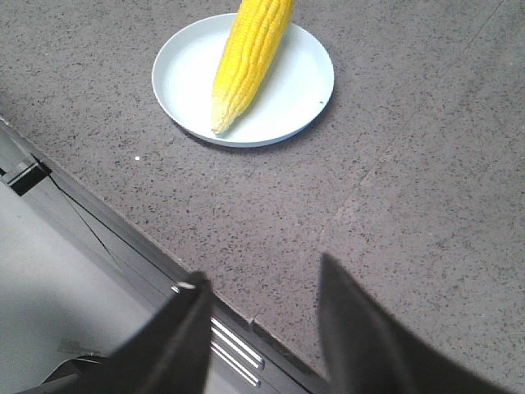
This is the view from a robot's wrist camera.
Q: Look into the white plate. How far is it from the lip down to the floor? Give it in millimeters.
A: 17mm
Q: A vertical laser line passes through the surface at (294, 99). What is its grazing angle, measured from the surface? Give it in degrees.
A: 87°
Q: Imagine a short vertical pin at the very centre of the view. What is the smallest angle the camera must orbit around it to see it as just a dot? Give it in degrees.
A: 30°
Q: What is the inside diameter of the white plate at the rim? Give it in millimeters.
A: 176mm
